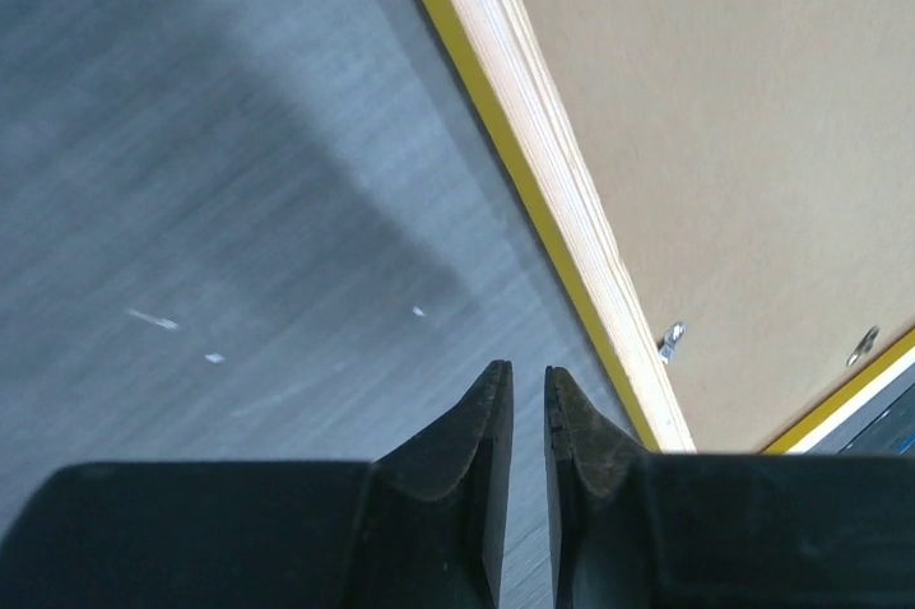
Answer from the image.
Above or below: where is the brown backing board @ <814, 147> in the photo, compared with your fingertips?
Above.
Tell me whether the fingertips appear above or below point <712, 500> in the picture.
Above.
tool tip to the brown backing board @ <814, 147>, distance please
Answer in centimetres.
14.3 cm.
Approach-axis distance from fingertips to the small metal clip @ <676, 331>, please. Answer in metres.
0.048 m.
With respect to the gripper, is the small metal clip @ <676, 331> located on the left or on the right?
Right.
